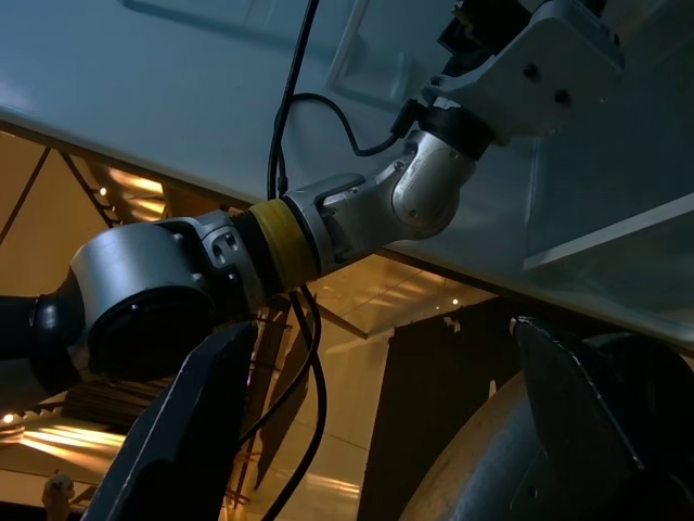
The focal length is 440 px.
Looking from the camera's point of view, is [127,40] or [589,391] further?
[127,40]

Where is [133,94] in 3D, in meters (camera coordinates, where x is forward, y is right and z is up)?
(0.376, -0.183, 0.137)

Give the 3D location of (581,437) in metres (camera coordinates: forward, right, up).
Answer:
(0.077, 0.041, -0.032)

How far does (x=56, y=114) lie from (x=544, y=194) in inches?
17.41

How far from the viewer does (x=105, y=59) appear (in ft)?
1.241

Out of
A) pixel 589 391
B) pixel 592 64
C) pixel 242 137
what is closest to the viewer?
pixel 589 391

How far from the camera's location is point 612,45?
0.626 feet

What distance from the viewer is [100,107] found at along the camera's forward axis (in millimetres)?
369

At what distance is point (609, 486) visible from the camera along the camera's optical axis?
0.068 m

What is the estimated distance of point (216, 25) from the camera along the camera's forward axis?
399 mm

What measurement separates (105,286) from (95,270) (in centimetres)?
1.2

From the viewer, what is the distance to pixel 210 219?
0.803 feet

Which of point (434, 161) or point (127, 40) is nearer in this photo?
point (434, 161)

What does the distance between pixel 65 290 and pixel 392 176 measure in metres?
0.184

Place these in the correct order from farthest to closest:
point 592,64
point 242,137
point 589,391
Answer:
point 242,137 → point 592,64 → point 589,391

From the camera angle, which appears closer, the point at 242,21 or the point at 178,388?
the point at 178,388

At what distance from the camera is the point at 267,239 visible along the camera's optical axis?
24.3 centimetres

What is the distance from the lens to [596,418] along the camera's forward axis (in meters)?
0.073

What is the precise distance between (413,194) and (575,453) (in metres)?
0.196

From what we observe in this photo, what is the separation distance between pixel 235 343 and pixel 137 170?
1.094 feet

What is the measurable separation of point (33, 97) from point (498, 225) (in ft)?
1.380

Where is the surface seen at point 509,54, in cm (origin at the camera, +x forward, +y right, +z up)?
(20.2, 7.5, 9.2)

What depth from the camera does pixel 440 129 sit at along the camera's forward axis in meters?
0.254
